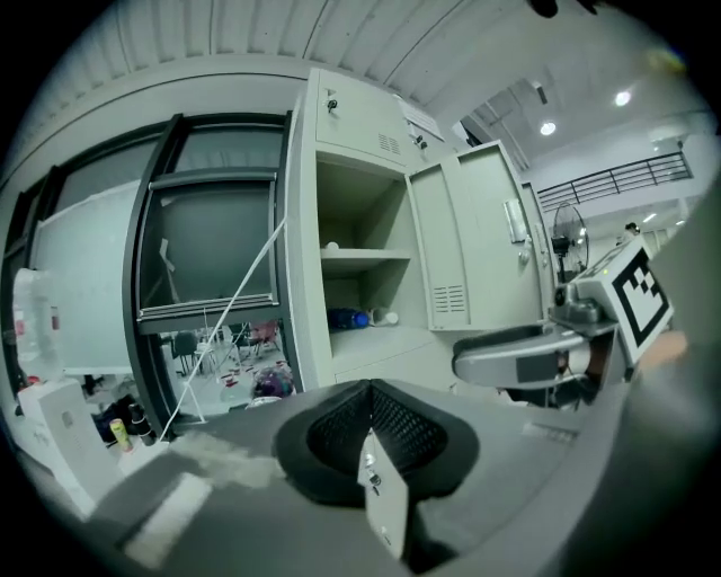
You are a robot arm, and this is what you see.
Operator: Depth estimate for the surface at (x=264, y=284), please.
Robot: 87.0cm.
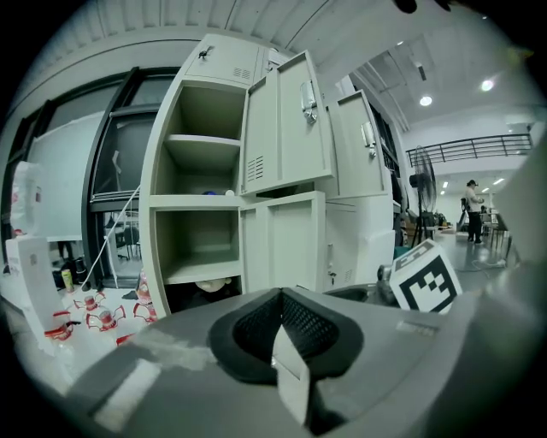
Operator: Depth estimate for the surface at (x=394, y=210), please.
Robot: 108.5cm.
